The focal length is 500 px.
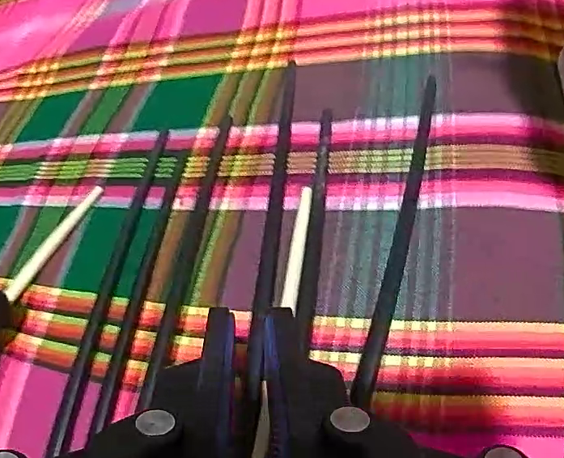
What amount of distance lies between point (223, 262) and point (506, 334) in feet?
0.30

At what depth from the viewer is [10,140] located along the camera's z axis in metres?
0.24

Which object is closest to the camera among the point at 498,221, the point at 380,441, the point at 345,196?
the point at 380,441

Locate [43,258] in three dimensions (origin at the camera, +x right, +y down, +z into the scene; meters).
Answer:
(-0.095, 0.013, 0.184)

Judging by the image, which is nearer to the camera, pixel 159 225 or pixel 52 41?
pixel 159 225

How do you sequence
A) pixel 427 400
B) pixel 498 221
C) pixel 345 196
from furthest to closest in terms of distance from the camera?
pixel 345 196
pixel 498 221
pixel 427 400

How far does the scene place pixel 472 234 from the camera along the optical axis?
144 mm

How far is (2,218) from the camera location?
0.21 m

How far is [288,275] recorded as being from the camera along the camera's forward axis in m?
0.15

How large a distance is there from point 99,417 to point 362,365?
3.23 inches

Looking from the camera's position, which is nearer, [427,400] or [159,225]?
[427,400]

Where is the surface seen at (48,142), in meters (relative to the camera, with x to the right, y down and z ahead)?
(-0.117, -0.043, 0.228)

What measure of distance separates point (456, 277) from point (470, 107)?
0.224 ft

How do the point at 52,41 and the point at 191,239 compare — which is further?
the point at 52,41

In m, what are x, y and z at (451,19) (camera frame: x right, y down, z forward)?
(0.076, -0.091, 0.197)

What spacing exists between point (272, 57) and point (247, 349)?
13.3 cm

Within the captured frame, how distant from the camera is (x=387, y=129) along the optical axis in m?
0.17

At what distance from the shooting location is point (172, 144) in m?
0.20

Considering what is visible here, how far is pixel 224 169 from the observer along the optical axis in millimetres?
185

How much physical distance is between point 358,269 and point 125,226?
0.290ft

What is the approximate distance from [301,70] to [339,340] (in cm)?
11.9

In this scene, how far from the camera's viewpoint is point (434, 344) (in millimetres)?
130

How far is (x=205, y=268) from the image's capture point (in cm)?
16.4
